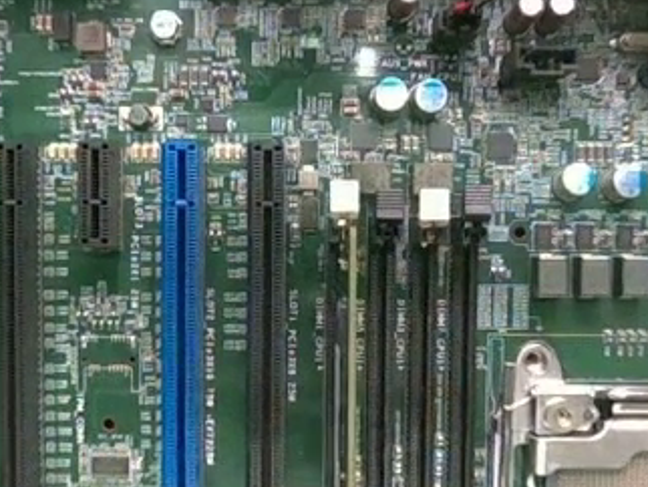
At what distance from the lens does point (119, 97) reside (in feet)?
0.649

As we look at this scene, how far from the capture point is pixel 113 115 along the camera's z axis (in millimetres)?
198

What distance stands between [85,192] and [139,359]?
0.044 meters

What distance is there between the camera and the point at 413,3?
19.0 cm

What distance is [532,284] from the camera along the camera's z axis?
0.655ft

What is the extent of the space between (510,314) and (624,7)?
0.082m

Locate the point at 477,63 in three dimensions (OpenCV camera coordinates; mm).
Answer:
(38, -45, 201)

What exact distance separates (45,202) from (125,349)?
0.042 m

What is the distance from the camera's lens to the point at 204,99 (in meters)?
0.197

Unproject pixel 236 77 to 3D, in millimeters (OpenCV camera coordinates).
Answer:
(-22, -41, 199)

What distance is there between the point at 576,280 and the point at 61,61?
0.139 m

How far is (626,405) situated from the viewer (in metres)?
0.198

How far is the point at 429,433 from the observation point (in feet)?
0.644

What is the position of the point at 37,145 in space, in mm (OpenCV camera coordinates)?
(-72, -24, 196)

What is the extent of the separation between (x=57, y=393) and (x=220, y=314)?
46 millimetres

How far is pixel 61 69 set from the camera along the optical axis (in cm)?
19.7

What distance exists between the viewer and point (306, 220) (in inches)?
7.76

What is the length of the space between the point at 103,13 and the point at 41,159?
0.040m
